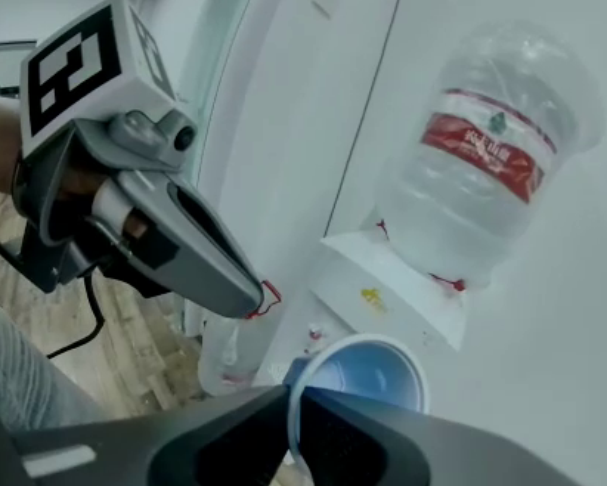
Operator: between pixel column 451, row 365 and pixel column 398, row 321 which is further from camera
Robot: pixel column 451, row 365
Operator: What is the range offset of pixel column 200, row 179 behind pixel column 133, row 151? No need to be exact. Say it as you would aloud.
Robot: fifty-five centimetres
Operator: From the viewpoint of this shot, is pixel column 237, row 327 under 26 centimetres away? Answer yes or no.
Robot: no
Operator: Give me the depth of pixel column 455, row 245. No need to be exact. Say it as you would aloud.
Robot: thirty-two centimetres
